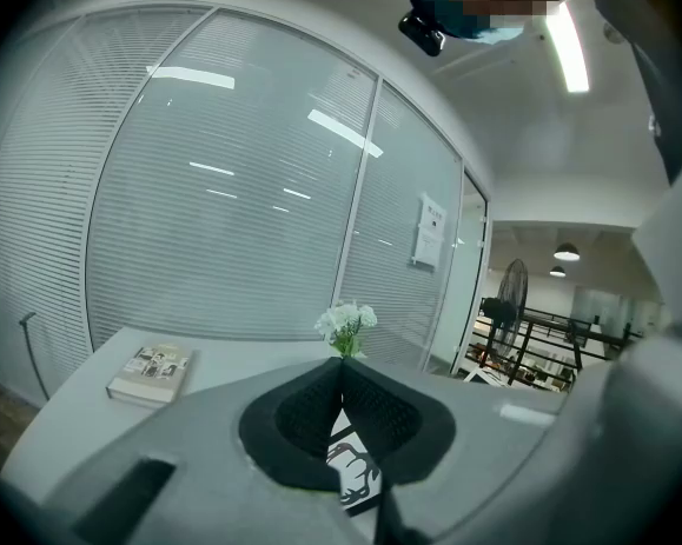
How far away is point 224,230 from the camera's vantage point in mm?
577

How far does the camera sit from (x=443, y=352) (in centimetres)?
176.2

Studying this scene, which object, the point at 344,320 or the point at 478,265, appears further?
the point at 478,265

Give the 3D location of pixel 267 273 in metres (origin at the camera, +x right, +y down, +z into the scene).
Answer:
(-0.292, 0.005, 0.682)

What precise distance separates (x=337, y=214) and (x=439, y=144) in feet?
3.94

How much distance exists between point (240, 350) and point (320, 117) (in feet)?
3.48

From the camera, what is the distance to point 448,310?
1.57 metres

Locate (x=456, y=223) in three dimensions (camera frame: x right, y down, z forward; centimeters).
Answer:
(101.9, -43.8, 138.3)

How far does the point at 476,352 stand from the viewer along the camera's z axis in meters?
2.14

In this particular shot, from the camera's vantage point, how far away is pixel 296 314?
76.2 cm

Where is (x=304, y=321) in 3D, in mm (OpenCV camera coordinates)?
(-166, 226, 785)

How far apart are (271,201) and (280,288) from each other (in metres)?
0.35

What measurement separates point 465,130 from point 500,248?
6.059ft

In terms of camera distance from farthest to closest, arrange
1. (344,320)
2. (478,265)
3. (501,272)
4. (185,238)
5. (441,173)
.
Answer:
(501,272)
(478,265)
(441,173)
(185,238)
(344,320)

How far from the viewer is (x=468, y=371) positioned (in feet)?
6.43

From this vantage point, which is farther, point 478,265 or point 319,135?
point 478,265

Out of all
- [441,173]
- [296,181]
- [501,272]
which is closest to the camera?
[296,181]

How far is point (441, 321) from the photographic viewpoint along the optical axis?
56.03 inches

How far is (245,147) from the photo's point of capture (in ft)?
1.82

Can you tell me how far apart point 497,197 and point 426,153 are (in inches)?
67.77

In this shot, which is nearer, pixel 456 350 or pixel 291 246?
pixel 291 246

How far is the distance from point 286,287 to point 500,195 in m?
2.87

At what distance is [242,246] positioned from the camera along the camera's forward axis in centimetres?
61.9
